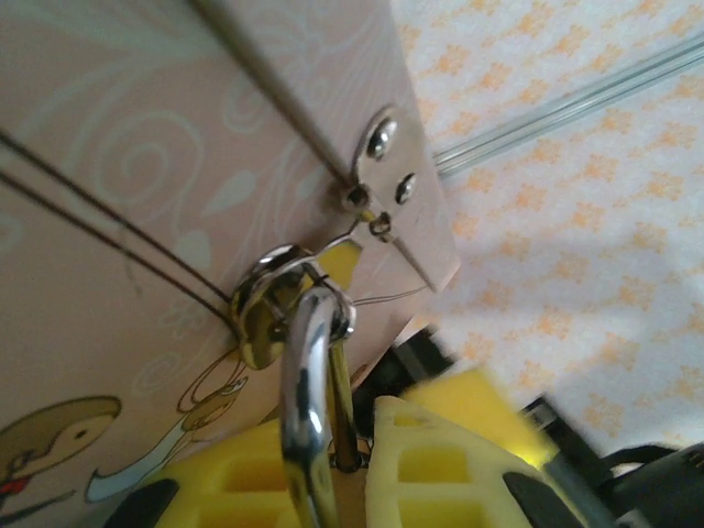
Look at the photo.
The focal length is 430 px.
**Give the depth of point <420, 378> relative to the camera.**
20.0 cm

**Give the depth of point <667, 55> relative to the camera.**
71.5 cm

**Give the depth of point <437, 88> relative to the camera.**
67.1 cm

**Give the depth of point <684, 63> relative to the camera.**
71.6 cm

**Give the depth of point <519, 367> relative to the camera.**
65.8 cm

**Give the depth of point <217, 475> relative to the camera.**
6.4 cm

